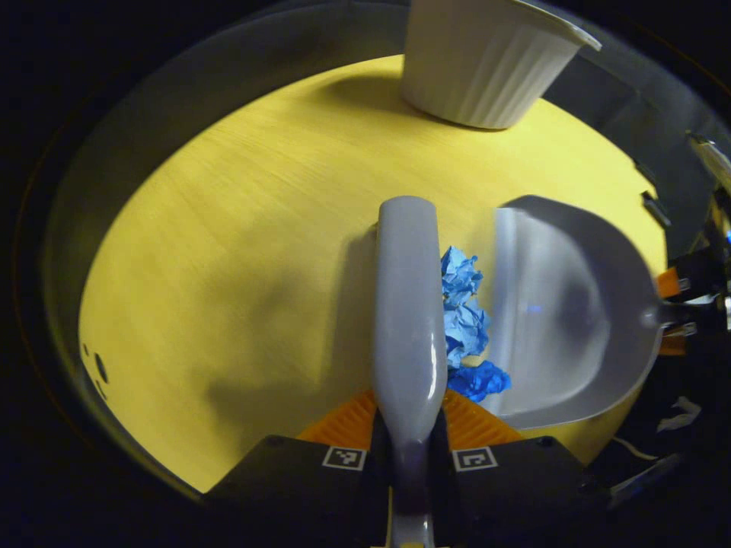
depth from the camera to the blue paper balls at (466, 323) 13.1 centimeters
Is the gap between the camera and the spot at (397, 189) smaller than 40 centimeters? yes
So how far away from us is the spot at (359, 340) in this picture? 16.1 centimeters
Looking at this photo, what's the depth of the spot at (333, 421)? 9.7 centimeters
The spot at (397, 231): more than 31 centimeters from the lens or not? no
